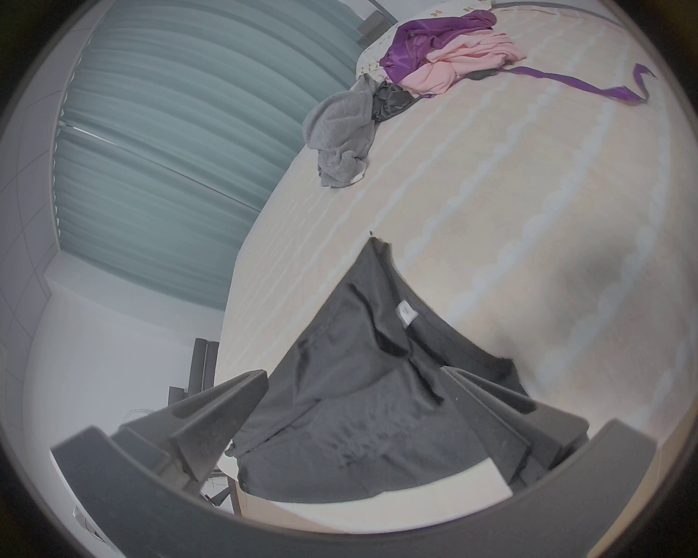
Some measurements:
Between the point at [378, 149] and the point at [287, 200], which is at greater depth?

point at [287, 200]

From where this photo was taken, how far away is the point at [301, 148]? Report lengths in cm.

122.7

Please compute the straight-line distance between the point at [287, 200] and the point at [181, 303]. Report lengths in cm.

235.4

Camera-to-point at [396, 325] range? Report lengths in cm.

15.7

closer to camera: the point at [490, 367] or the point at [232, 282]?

point at [490, 367]

